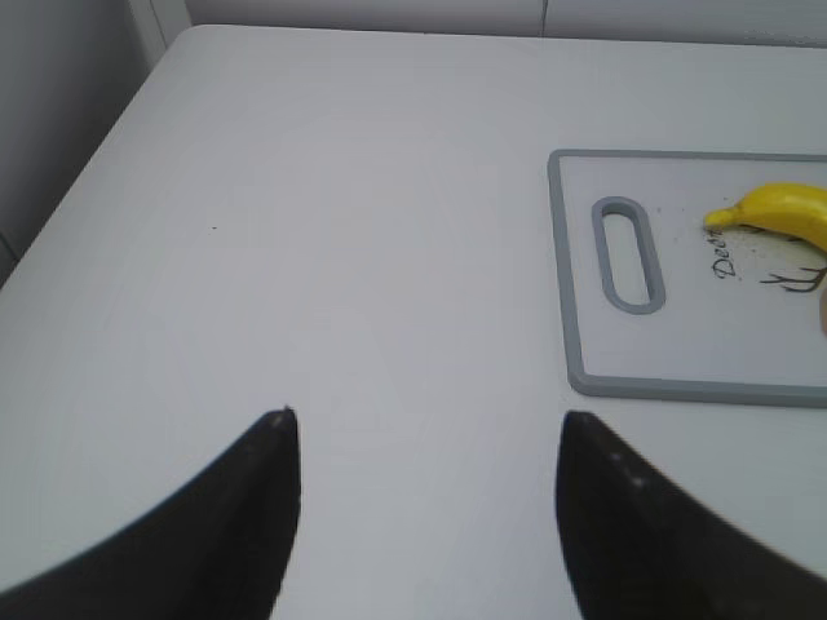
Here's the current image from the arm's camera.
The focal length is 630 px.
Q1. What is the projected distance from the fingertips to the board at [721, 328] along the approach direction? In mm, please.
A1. about 267 mm

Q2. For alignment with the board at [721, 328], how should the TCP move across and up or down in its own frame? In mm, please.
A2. 187 mm to the right and 89 mm down

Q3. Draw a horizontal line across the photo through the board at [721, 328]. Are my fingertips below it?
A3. yes

